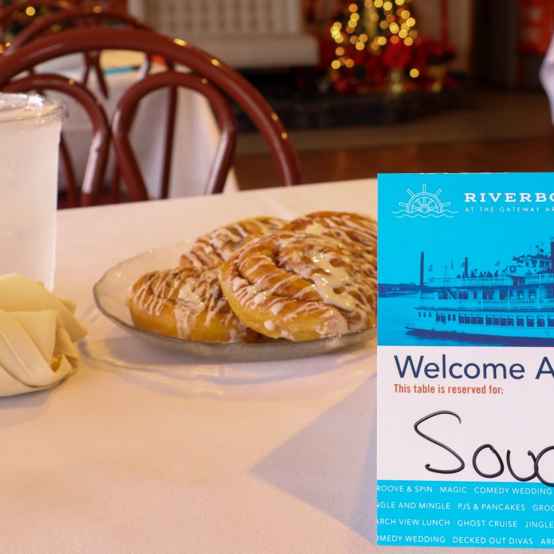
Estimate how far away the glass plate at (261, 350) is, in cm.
63.3
